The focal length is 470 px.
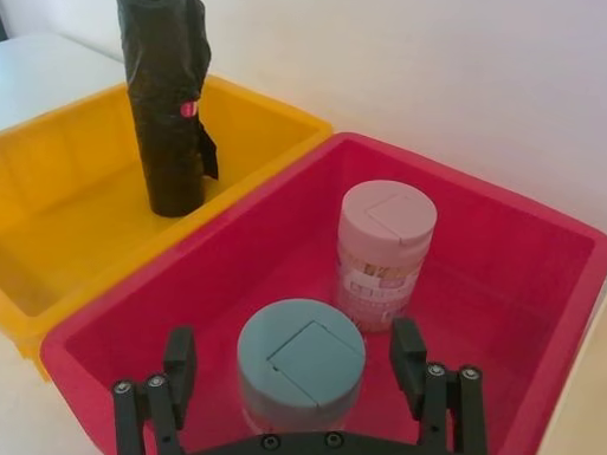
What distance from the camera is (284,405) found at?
0.521ft

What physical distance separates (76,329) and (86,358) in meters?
0.02

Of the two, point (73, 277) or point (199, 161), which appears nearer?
point (73, 277)

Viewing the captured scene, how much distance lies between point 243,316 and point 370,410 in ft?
0.30

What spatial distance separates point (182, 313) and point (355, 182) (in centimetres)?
15.0

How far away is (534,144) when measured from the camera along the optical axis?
0.32 m

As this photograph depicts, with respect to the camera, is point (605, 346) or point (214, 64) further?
point (214, 64)

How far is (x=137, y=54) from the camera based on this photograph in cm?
26.2

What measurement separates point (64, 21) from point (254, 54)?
0.33 meters

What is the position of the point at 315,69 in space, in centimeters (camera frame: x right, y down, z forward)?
(1.0, -13.4, 39.6)

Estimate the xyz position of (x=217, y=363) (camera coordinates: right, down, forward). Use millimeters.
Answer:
(-48, 76, 256)

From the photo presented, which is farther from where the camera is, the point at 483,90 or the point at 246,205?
the point at 483,90

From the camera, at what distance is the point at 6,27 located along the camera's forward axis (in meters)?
0.69

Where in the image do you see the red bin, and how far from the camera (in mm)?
[511, 345], 277 mm

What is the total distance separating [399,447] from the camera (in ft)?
0.36

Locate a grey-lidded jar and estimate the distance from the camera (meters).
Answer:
(301, 362), 0.169 meters

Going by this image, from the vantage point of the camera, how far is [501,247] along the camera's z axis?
0.29 m

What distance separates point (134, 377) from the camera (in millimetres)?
232

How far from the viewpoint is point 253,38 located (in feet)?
1.37
